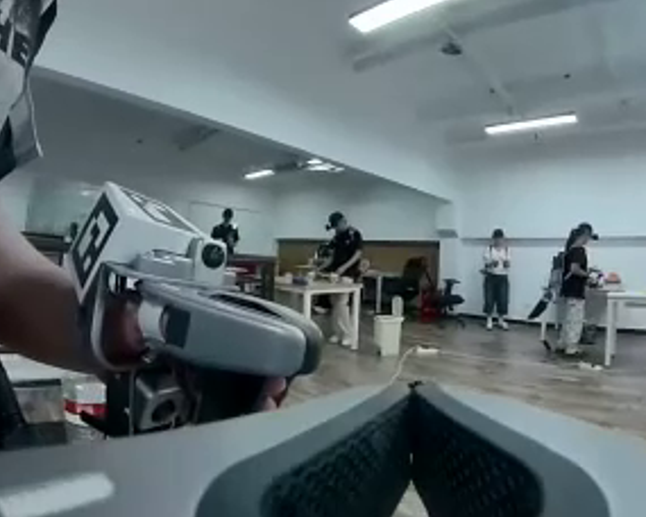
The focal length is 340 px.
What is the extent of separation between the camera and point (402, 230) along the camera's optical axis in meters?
5.793

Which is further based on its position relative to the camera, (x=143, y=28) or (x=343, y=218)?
(x=343, y=218)

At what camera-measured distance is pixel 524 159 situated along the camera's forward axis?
461.5cm

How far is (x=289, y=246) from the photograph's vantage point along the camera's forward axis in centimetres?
668.4

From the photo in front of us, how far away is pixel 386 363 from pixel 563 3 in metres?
3.926

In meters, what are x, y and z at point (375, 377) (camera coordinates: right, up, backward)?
(0.450, -1.115, -3.128)

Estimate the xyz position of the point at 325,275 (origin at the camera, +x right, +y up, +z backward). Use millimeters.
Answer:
(21, -201, -4097)

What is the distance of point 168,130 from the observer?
235.65 inches

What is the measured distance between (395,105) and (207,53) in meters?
2.666

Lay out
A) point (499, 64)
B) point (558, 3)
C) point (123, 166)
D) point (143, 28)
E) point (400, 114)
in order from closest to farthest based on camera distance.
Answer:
1. point (558, 3)
2. point (143, 28)
3. point (499, 64)
4. point (400, 114)
5. point (123, 166)

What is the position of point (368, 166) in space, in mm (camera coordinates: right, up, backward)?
(557, 1184, -4306)

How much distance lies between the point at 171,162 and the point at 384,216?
13.097 feet

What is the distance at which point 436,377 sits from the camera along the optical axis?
3.026 metres

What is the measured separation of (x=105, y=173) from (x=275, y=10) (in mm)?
4155

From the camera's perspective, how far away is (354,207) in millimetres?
6190

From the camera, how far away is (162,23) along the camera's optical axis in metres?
2.710

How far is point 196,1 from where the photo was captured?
2.837 m

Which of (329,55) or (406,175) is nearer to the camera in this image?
(329,55)

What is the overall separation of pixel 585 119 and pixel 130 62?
548.3 cm

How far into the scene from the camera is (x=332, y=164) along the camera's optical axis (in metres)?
4.059

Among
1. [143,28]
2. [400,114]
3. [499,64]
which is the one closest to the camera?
[143,28]

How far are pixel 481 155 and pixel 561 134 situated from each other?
1.377 metres
